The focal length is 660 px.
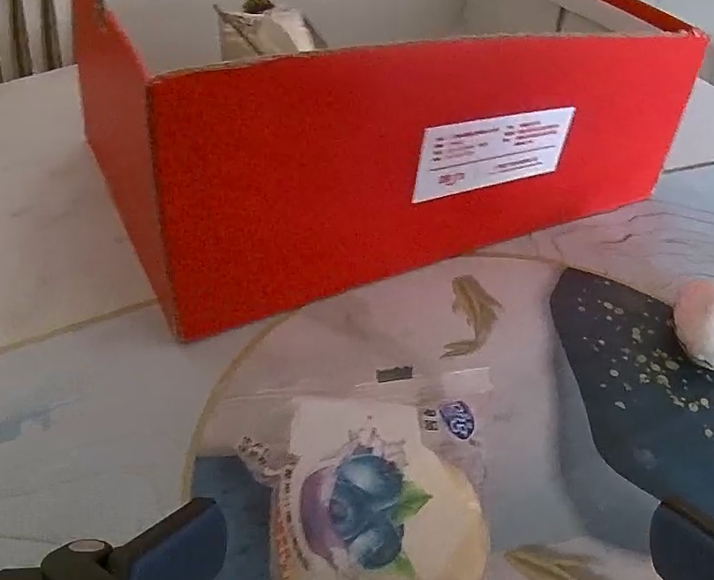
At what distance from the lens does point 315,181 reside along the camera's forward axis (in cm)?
23.4

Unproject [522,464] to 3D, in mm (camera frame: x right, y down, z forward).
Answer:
(57, 60, 219)

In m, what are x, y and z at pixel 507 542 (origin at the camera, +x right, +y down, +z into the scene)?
(0.046, 0.080, 0.195)

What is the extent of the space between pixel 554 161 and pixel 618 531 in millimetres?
170

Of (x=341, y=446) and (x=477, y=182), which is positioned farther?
(x=477, y=182)

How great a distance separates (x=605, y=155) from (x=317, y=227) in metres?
0.157

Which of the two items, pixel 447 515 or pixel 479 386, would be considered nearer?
pixel 447 515

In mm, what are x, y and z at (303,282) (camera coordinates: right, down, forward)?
(-22, -3, 266)

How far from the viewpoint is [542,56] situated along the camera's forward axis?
244 millimetres

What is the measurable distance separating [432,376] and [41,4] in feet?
3.372

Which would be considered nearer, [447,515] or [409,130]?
[447,515]

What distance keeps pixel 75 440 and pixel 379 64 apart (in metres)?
0.166

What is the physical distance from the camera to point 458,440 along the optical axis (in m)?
0.176

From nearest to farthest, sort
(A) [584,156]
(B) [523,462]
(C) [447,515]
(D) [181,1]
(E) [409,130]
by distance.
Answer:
(C) [447,515] < (B) [523,462] < (E) [409,130] < (A) [584,156] < (D) [181,1]

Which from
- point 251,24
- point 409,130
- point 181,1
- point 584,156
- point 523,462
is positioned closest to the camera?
point 523,462

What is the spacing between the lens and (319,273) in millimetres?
266

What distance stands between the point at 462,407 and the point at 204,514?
0.090m

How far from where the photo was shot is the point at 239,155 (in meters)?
0.211

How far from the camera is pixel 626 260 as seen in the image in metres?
0.314

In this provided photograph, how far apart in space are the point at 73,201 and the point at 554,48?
24.8 centimetres

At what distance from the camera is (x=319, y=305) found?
0.275 metres

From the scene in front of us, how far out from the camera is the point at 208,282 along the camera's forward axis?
240 mm

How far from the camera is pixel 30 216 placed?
0.319 m
